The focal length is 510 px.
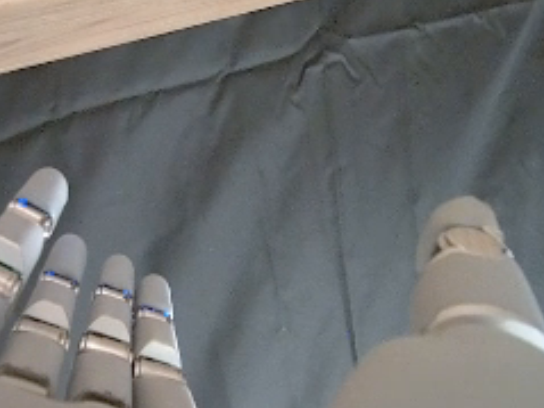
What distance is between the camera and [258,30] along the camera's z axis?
0.592m

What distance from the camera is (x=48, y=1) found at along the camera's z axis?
1.116ft

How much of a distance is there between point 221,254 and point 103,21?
262 millimetres

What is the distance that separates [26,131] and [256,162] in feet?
0.830

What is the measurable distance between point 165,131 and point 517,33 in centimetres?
47.2

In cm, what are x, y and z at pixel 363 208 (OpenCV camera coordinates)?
(10.3, 0.9, 66.2)

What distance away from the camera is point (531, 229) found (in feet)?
2.563

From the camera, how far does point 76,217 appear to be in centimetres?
50.8

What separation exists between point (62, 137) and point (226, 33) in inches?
8.11

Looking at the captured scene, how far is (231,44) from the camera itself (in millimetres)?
578

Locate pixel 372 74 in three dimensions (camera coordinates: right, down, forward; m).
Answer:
(0.107, -0.135, 0.657)

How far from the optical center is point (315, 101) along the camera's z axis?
62.6 centimetres

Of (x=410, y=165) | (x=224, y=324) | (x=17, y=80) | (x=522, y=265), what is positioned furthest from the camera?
(x=522, y=265)

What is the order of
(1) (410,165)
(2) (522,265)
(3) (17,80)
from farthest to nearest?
(2) (522,265) → (1) (410,165) → (3) (17,80)

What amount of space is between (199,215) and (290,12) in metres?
0.229

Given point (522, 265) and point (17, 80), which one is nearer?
point (17, 80)

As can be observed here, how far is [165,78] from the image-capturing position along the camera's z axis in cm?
54.6

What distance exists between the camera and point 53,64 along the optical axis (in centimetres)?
49.5

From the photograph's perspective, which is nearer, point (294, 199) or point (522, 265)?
point (294, 199)

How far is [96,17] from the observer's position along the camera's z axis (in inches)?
16.16

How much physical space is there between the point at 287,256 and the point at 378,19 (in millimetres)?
272

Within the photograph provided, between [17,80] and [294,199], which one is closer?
[17,80]

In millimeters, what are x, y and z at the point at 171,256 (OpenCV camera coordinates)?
(-114, 54, 556)
